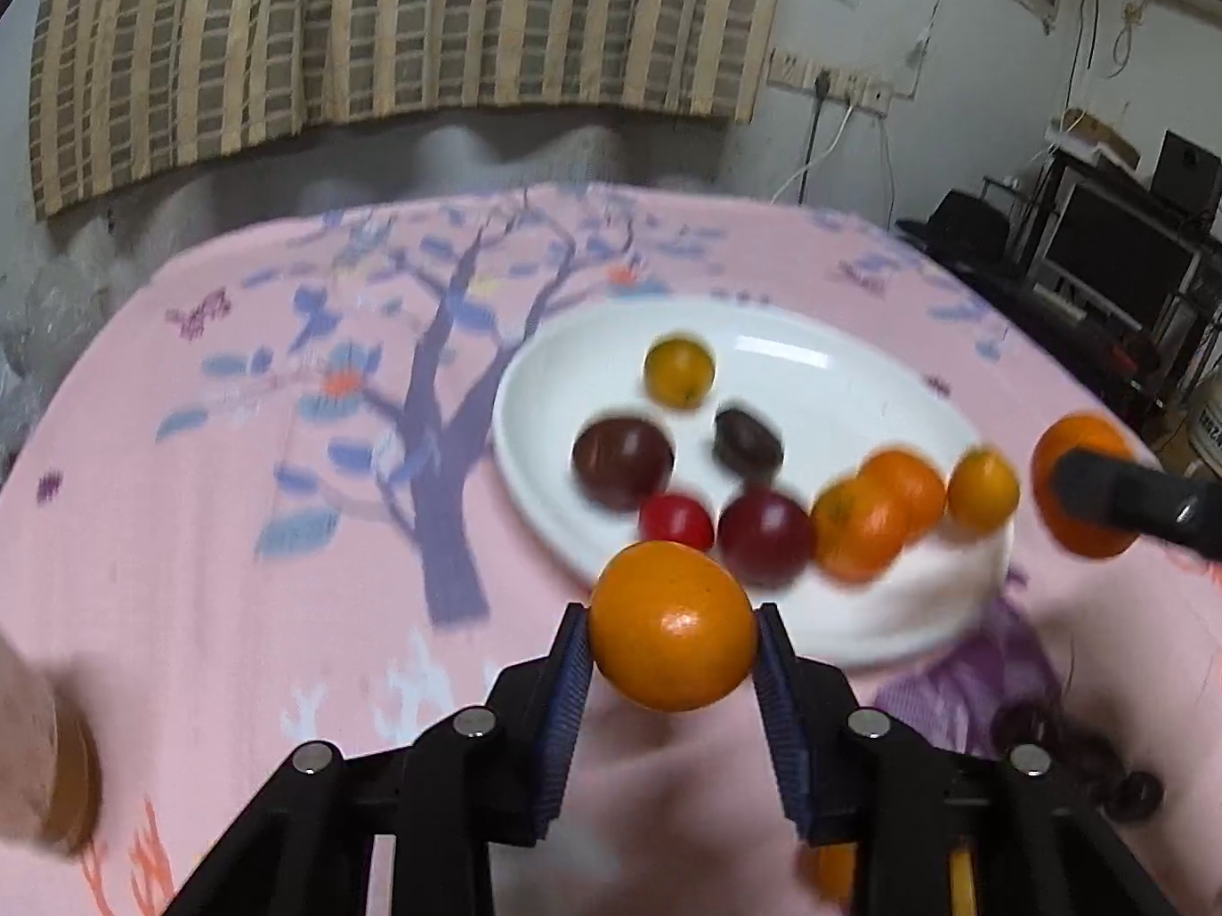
Query: Identify whichever of the red tomato seen at <669, 515> and the white plate lies farther from the camera.
(1) the red tomato
(2) the white plate
Result: 2
Query: Using depth, how far is the orange seen at <669, 620> from the red tomato seen at <669, 515>?
(1) 9 cm
(2) 39 cm
(3) 19 cm
(4) 78 cm
Result: 1
Query: How wide must the gripper open to fit around the orange seen at <669, 620>?
(1) 7 cm
(2) 3 cm
Result: 2
